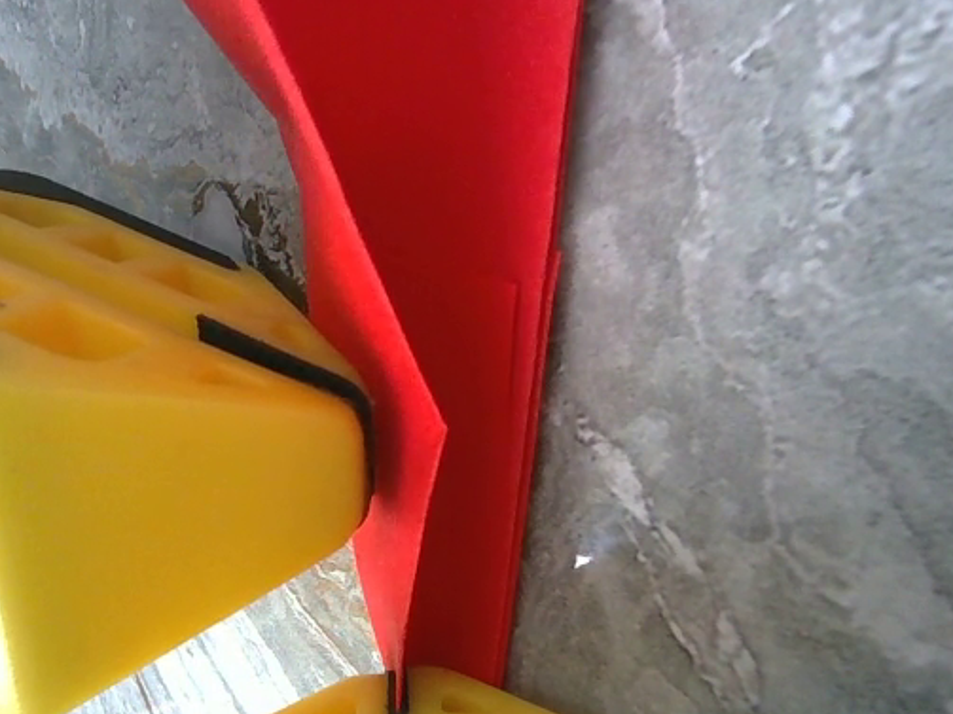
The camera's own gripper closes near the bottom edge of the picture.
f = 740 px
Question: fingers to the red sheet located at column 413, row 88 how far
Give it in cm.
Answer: 7.2

